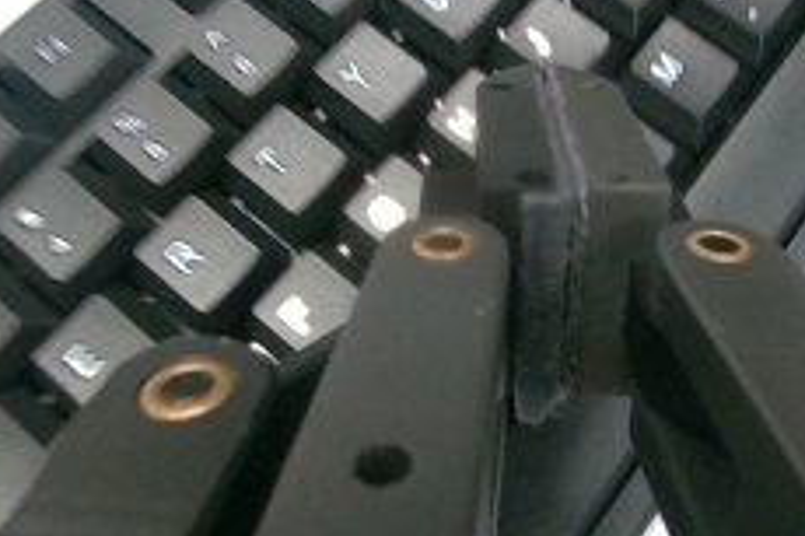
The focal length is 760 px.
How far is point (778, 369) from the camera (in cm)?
6.2
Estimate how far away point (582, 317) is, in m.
0.088
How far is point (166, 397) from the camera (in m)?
0.064
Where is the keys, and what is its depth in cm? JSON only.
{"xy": [323, 78], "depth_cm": 11.9}
